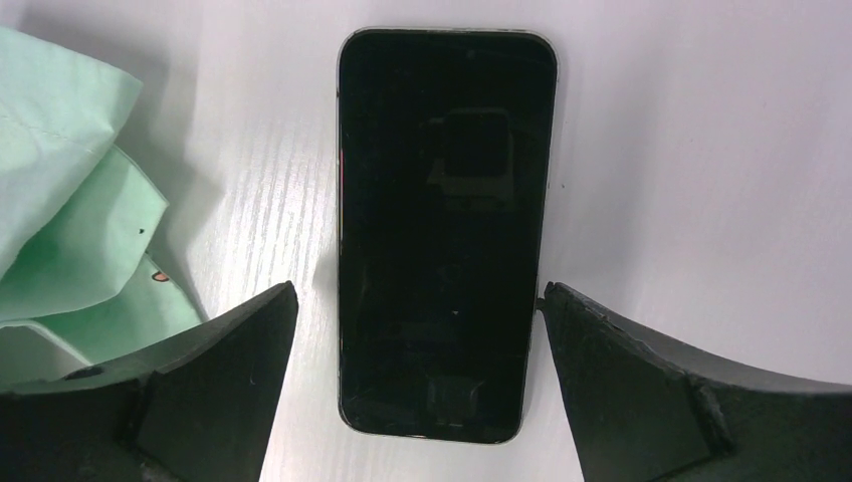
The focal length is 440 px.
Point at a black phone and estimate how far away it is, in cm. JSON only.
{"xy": [445, 100], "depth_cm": 14.2}
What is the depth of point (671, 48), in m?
0.14
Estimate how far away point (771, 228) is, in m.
0.15
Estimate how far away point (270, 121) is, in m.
0.15
